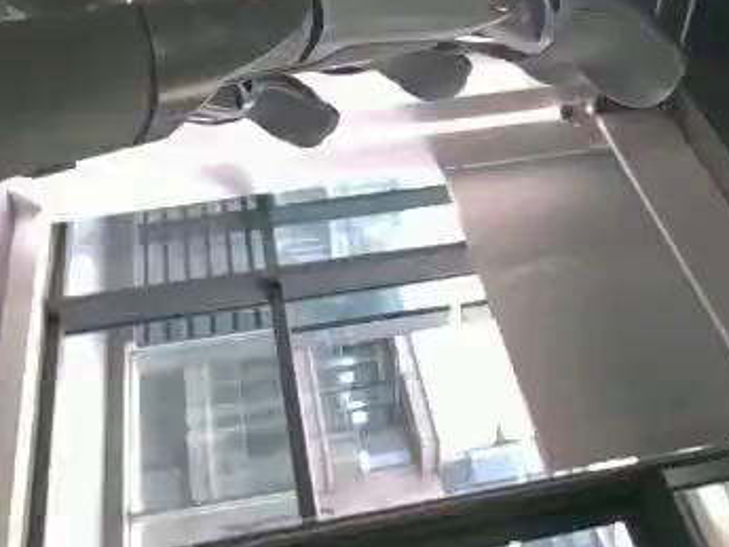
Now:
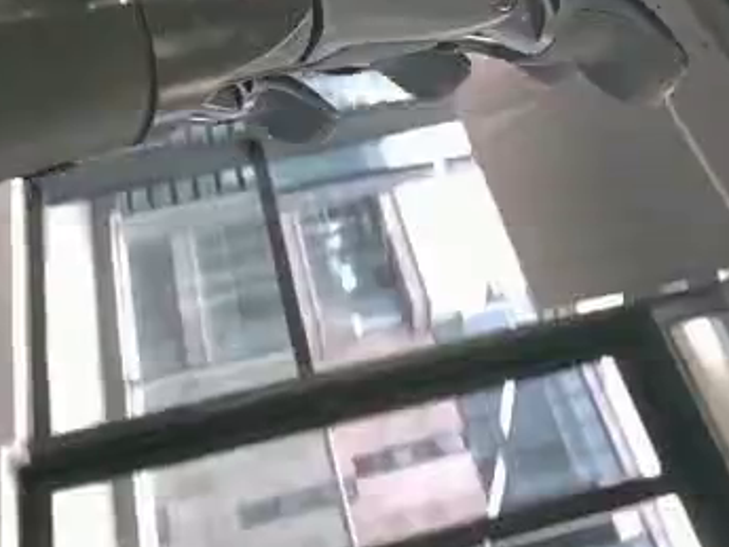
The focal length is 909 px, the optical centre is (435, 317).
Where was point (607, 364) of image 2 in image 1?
[618, 527]
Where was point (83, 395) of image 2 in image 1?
[79, 532]
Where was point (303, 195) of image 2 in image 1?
[318, 333]
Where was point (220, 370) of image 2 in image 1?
[222, 507]
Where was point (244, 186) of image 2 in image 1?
[260, 324]
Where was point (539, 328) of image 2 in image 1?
[549, 483]
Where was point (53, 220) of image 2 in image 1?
[69, 350]
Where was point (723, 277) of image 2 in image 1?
out of view
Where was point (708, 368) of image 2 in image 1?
[723, 537]
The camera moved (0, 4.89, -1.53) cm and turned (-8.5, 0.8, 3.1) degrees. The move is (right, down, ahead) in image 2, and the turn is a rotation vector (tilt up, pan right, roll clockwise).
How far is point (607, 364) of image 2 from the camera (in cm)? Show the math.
In image 1: (618, 527)
Lens distortion: small
With the camera's turn undone = (618, 527) rotated by (8.5, -0.8, -3.1) degrees = (608, 379)
Parallax in y = 379 - 364 = 15 px
Pixels from centre = 379 - 317 = 62 px
Depth = (focal length × move down - pixels from centre × move ahead) / parallax = (909 × 4.89 - 62 × (-1.53)) / 15 = (4445.01 - (-94.86)) / 15 = 4539.87 / 15 = 302.7 cm
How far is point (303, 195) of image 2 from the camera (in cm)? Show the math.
In image 1: (318, 333)
Lens distortion: small
With the camera's turn undone = (318, 333) rotated by (8.5, -0.8, -3.1) degrees = (301, 204)
Parallax in y = 204 - 195 = 9 px, too small to triangulate
Estimated depth ≈ 364.2 cm
